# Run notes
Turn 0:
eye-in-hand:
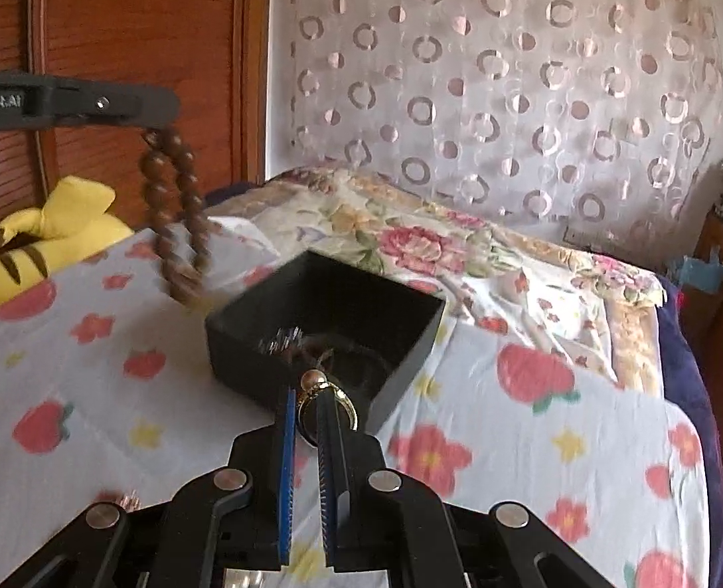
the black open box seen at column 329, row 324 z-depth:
13.9 inches
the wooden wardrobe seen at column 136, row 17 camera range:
28.5 inches
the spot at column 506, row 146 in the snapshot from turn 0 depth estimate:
71.4 inches
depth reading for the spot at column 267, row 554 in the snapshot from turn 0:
2.5 inches
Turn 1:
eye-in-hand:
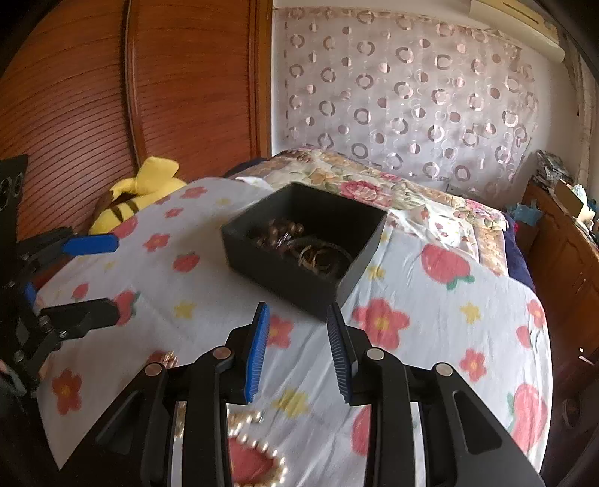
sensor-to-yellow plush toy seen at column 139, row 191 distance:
22.2 inches
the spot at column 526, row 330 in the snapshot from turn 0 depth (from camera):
32.2 inches
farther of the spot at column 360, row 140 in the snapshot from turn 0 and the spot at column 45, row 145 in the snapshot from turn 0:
the spot at column 360, row 140 in the snapshot from turn 0
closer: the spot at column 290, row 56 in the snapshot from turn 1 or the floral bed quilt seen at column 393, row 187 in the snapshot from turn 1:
the floral bed quilt seen at column 393, row 187 in the snapshot from turn 1
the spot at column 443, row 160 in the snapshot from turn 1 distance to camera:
59.8 inches
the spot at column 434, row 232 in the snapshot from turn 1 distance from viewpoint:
30.4 inches
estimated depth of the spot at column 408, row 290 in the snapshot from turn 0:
12.3 inches
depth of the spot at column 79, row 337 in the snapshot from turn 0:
11.6 inches
